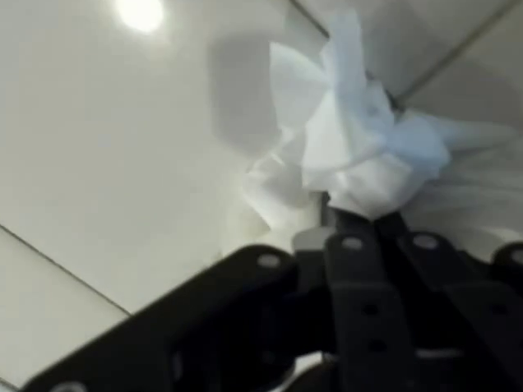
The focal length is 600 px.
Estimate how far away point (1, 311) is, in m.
0.205
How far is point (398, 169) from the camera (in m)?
0.143
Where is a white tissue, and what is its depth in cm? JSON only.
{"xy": [361, 154], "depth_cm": 14.3}
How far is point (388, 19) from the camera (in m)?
0.154
